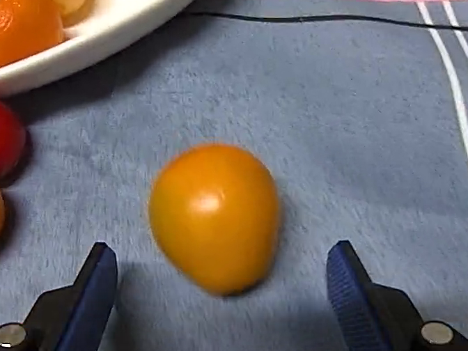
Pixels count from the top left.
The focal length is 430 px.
Would you mind estimating how wide the smooth orange-yellow fruit at (x=213, y=201) is?
a) 3.9cm
b) 8.3cm
a
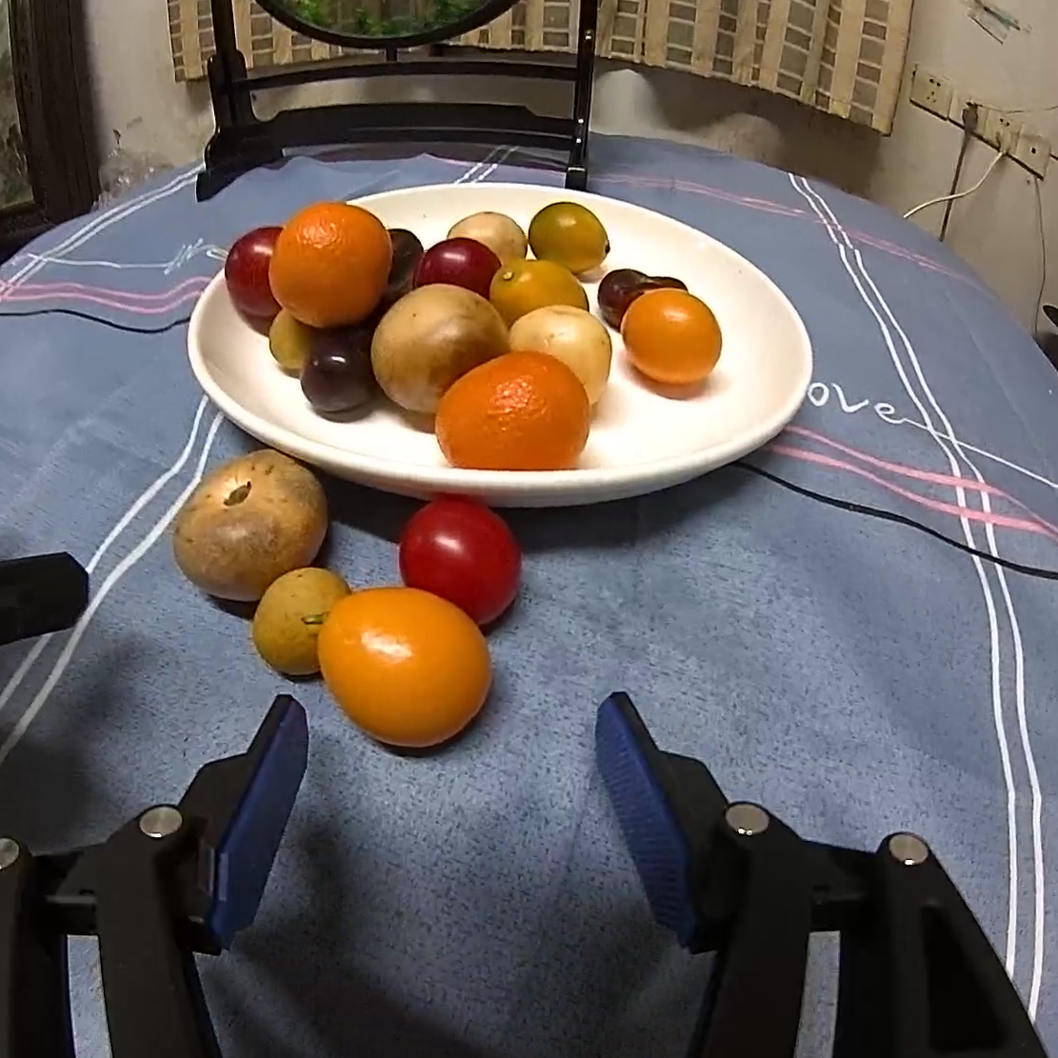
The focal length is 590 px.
Would you mind estimating how wide the orange oval fruit at (x=402, y=659) is?
a) 15.8cm
b) 1.7cm
c) 3.6cm
d) 7.6cm
c
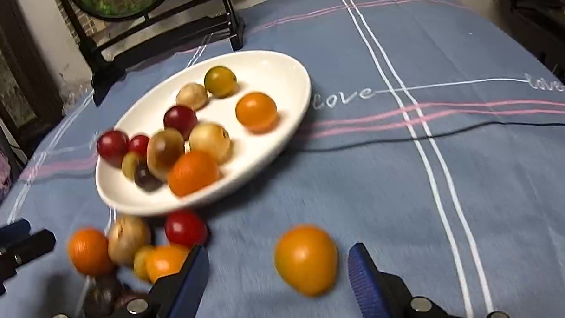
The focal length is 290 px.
Would you mind estimating how wide the orange-yellow fruit at (x=306, y=258) is?
a) 7.2cm
b) 1.8cm
c) 3.6cm
d) 14.4cm
c
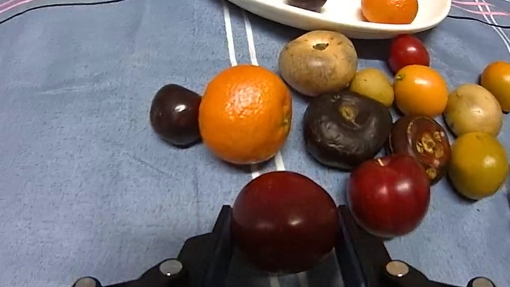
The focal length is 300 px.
Would you mind estimating how wide the dark red fruit at (x=283, y=217) is?
a) 5.9cm
b) 3.8cm
c) 2.4cm
b
